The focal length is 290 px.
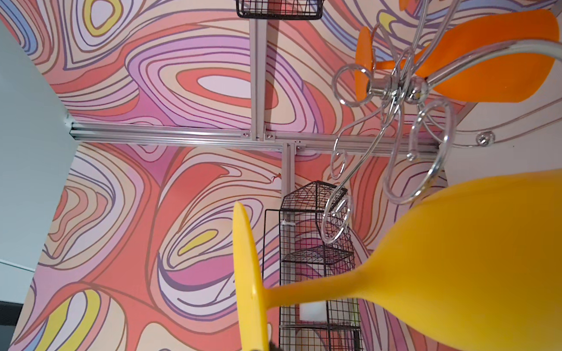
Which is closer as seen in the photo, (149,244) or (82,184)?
(149,244)

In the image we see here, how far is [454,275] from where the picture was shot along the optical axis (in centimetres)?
11.2

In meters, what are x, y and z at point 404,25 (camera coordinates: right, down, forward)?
(0.214, -0.243, 0.546)

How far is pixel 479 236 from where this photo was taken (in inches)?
4.44

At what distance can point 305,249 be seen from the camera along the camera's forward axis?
633 millimetres

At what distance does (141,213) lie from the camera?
0.676 metres

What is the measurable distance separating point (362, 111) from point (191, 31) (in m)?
0.412

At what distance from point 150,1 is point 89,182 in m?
0.439

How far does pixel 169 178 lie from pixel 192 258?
8.25 inches

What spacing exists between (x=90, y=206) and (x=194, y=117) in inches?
12.80

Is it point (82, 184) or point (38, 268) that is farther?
point (82, 184)

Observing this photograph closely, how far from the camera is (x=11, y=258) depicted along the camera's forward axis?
5.338 feet

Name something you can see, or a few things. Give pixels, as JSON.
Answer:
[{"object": "inverted yellow plastic wine glass", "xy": [536, 264]}]

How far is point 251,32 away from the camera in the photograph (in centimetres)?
51.0

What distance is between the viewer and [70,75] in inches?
24.78

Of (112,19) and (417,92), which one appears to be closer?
(417,92)

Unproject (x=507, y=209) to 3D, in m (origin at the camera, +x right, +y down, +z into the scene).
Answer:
(0.085, 0.013, 0.115)

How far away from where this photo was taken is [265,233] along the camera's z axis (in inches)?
26.48
